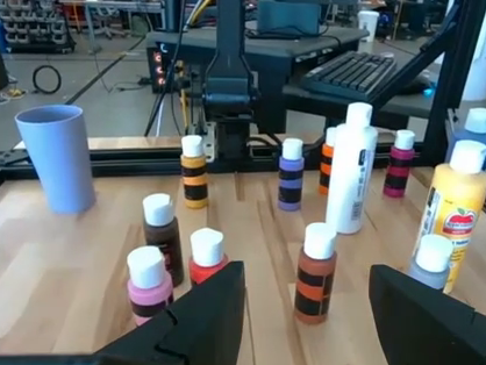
Operator: Lateral shift needed to align the end effector with the pink-labelled bottle seen at (150,284) in cm? Round it.
Robot: left by 10
Operator: Tell me the along-axis distance from the gripper's tips to the pale purple bottle seen at (292,160). Report lengths in cm. Round it. Just the number.
Robot: 40
Operator: How far do I need to slide sideways to line up with the red-labelled bottle seen at (209,259) in cm? Round it.
Robot: left by 6
Operator: Is the red-labelled bottle seen at (209,259) still farther away than 10 cm along the line the tool tip is pointing?
Robot: Yes
Operator: How far in front of the end effector tip, along its axis, is the pink-labelled bottle seen at (150,284) in cm? Round it. Just the number.
Robot: 15
